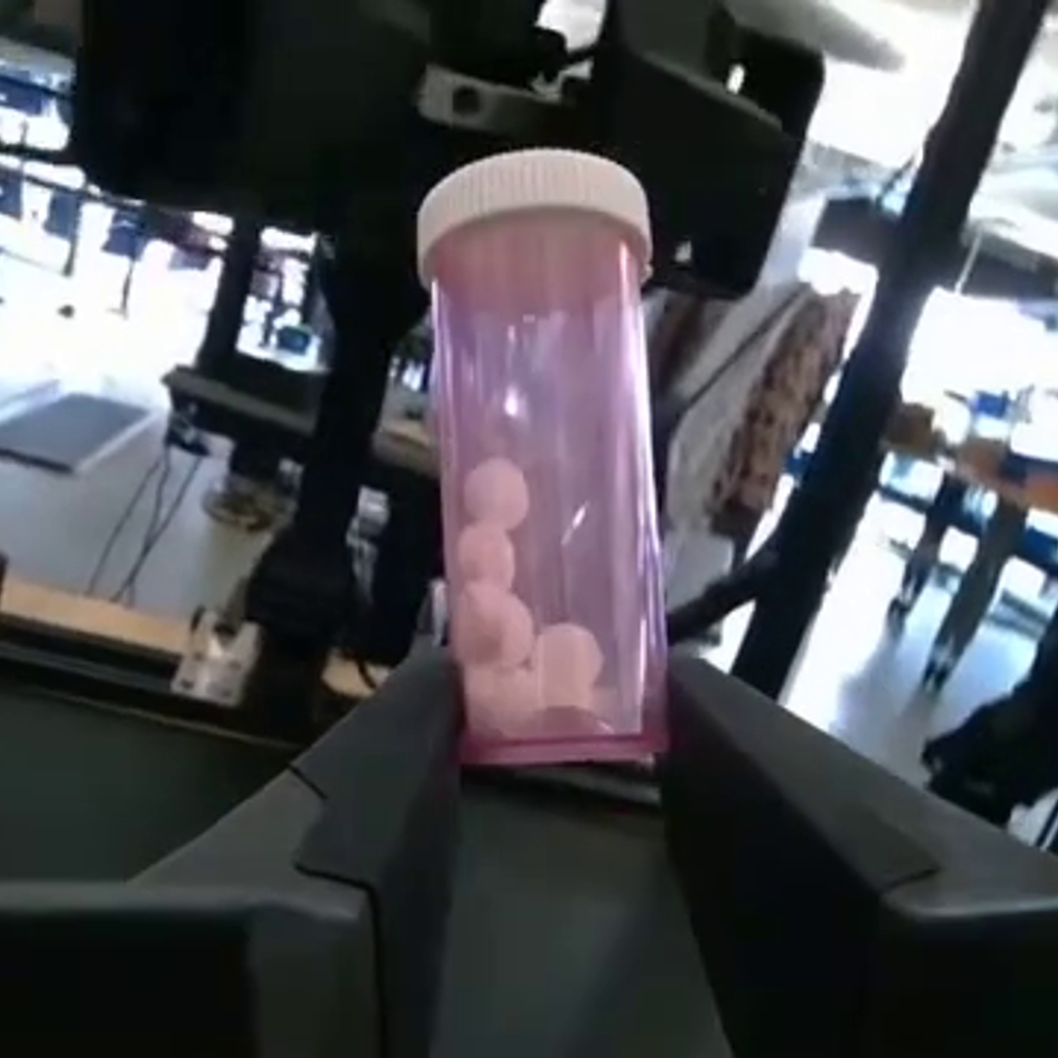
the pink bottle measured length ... 0.067 m
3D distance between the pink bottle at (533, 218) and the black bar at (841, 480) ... 0.668 m
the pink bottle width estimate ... 0.022 m
